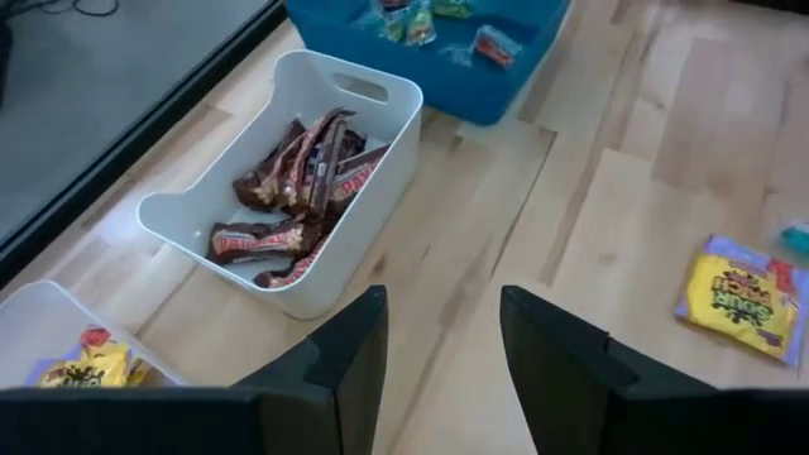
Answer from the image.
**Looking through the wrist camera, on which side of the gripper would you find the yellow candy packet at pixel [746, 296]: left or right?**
right

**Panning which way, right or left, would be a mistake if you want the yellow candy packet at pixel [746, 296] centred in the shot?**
left

